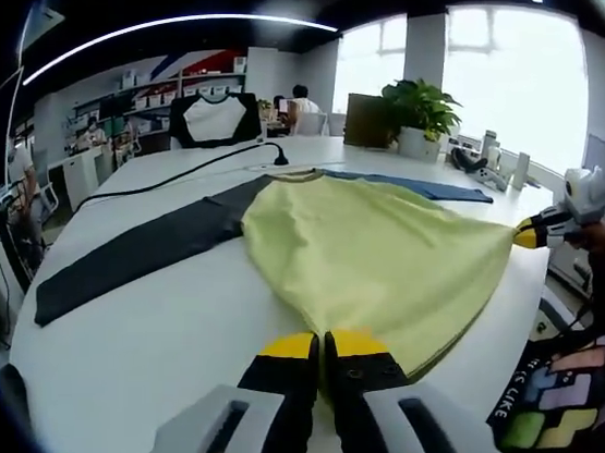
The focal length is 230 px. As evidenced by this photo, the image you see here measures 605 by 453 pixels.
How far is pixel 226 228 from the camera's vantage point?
0.275 meters

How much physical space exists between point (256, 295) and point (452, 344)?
163mm

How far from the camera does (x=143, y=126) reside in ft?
12.060

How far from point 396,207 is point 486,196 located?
38.2cm

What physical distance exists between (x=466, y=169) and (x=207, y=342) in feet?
3.320

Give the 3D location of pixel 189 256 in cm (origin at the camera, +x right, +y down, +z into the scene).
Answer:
(-12.4, 3.2, 22.6)

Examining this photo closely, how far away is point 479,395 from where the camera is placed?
8.6cm

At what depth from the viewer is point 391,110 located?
847 mm

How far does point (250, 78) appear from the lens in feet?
13.905

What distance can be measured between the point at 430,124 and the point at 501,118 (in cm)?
172.2

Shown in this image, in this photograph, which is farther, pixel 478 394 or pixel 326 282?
pixel 326 282

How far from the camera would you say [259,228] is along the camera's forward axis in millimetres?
270

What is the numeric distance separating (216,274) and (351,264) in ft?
0.419

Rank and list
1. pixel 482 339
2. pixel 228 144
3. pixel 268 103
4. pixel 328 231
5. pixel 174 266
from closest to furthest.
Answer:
pixel 482 339 → pixel 174 266 → pixel 328 231 → pixel 228 144 → pixel 268 103

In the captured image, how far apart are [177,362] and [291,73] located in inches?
228.14

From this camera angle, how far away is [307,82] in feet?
14.900

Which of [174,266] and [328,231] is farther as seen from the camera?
[328,231]

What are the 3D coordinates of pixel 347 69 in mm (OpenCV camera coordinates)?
(739, -2883, 3410)

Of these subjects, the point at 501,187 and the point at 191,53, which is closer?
the point at 501,187

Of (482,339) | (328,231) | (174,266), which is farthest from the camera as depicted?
(328,231)

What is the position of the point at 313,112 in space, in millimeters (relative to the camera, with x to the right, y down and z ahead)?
(111, -1435, 2639)

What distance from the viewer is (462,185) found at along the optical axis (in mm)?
555

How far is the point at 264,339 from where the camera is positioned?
0.478 ft
